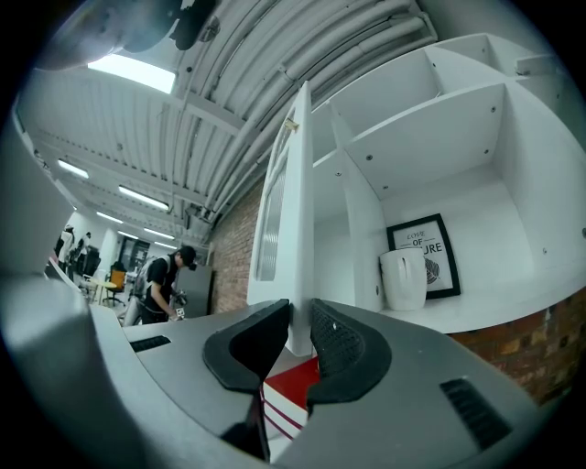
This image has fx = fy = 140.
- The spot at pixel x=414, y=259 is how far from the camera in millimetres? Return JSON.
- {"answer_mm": 162}
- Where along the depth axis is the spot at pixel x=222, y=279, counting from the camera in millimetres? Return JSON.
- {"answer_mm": 1551}
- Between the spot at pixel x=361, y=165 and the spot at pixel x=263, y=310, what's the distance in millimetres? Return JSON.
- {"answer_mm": 334}
